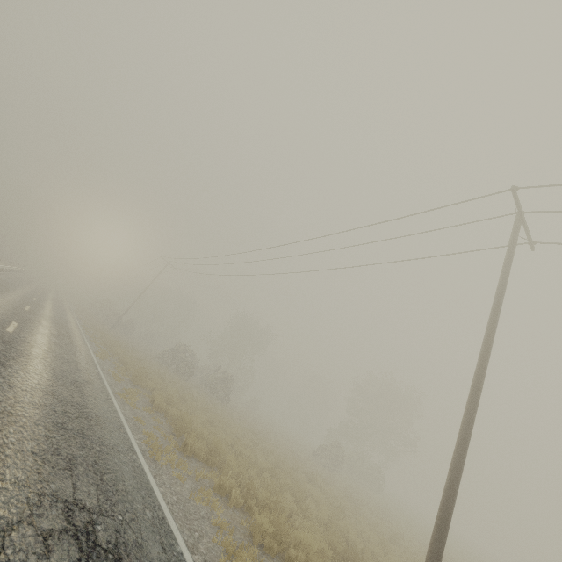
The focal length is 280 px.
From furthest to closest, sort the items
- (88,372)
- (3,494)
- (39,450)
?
(88,372)
(39,450)
(3,494)

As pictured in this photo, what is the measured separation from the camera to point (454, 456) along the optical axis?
22.3 ft

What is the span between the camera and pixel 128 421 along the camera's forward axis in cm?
890

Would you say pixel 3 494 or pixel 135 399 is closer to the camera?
pixel 3 494

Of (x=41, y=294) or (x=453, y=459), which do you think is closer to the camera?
(x=453, y=459)

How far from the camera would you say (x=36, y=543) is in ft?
9.75

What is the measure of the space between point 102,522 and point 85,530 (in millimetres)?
360

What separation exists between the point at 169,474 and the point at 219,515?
1.59 metres

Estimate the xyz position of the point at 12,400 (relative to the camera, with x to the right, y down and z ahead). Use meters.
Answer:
(-5.19, 2.32, 5.44)

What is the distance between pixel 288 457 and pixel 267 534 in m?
14.9

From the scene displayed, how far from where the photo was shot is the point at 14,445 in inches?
167

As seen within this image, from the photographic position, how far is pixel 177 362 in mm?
31109

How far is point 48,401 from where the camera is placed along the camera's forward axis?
6.33 meters

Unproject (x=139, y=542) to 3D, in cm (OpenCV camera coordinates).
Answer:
(-198, 365, 392)

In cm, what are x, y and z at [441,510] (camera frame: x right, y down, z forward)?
(361, 517, 633)

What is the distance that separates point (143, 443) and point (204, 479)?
6.58ft

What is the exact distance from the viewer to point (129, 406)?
10.6 metres

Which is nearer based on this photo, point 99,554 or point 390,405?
point 99,554

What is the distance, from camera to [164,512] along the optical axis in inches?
199

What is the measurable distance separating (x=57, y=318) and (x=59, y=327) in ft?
13.6

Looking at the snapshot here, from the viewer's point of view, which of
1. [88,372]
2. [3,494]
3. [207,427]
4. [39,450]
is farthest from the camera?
[207,427]
